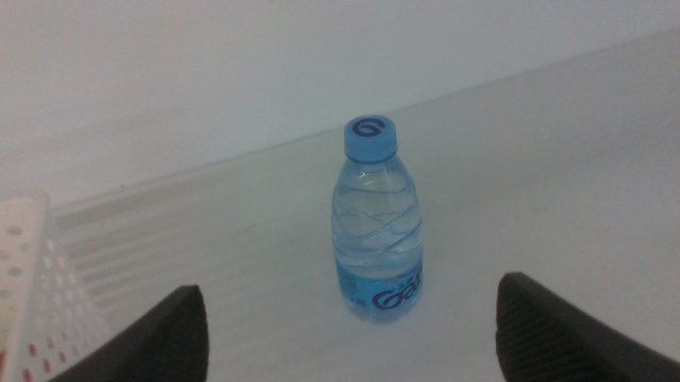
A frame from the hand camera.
Q: With y pointing up, when moving the mouse from the ribbed blue cap at (x=369, y=128) to the blue label at (x=374, y=293), is the vertical offset positive or negative?
A: Negative
Q: Sliding a ruler held flat across the picture from its bottom edge upward, which of the blue label at (x=374, y=293) or the ribbed blue cap at (x=369, y=128) does the ruler reach first?
A: The blue label
